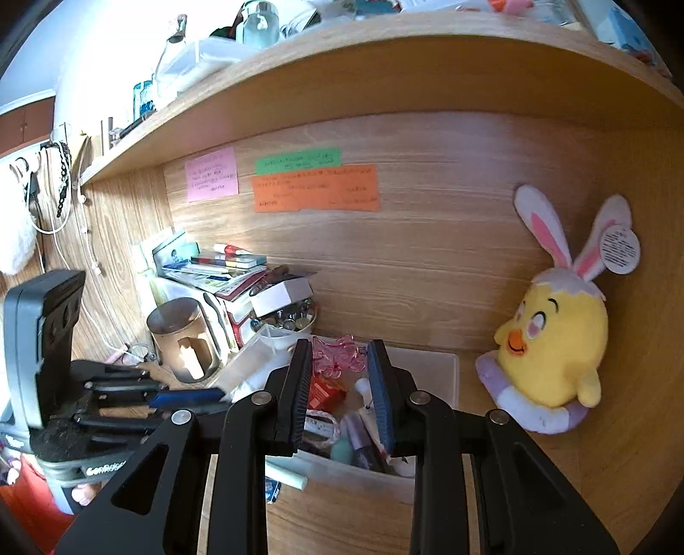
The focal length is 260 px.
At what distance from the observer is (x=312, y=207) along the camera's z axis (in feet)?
1.24

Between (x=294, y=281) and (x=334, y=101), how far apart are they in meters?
0.26

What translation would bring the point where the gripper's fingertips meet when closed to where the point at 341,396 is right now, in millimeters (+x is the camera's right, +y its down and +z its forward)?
(5, 103, 178)

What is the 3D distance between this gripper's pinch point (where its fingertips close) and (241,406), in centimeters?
6.4

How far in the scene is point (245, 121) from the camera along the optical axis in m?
0.26

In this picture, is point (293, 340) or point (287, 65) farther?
point (293, 340)

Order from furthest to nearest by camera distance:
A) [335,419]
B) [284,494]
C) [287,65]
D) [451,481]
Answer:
[335,419]
[284,494]
[287,65]
[451,481]

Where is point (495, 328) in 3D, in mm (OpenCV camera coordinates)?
(239, 68, 344)

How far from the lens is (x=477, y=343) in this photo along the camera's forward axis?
0.36 meters

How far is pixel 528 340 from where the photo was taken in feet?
0.71

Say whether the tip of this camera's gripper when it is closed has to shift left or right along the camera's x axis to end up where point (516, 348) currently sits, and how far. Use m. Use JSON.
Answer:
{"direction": "right", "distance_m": 0.190}

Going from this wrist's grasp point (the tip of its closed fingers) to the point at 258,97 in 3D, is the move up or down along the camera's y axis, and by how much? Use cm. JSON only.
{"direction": "up", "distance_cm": 19.6}

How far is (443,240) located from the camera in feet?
1.07

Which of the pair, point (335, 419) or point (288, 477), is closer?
point (288, 477)

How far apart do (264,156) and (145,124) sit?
0.20 metres

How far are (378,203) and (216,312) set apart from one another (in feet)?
0.95

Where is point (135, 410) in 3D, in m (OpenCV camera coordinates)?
(-0.307, 0.192, 0.281)

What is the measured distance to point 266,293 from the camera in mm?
386

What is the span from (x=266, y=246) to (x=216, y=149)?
0.20 meters

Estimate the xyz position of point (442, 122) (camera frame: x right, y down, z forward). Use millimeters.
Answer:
(127, -194, 258)

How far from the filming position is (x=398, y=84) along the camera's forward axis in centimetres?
16.8

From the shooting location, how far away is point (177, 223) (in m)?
0.51

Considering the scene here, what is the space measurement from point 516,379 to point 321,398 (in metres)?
0.22

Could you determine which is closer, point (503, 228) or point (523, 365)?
point (523, 365)

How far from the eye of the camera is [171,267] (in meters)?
0.41

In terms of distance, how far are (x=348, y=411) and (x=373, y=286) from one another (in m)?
0.18

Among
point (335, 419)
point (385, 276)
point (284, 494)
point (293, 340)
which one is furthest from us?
point (385, 276)
